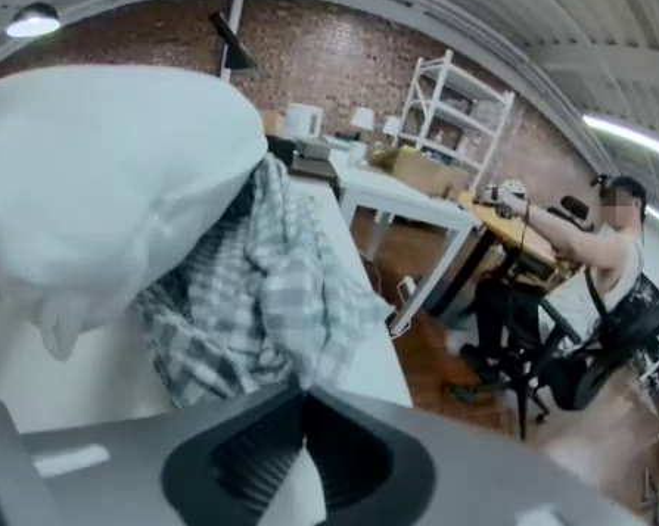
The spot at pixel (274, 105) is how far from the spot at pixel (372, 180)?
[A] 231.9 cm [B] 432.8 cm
[A]
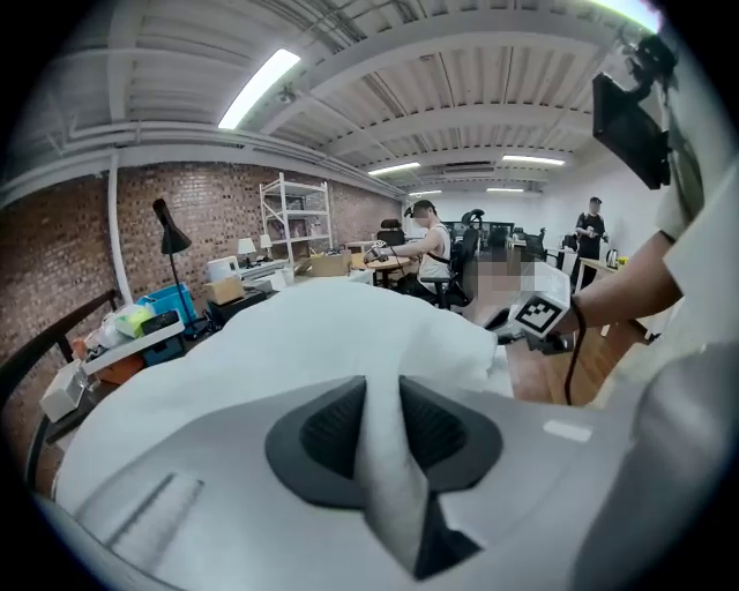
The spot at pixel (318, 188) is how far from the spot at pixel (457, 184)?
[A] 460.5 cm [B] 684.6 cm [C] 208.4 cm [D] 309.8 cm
[A]
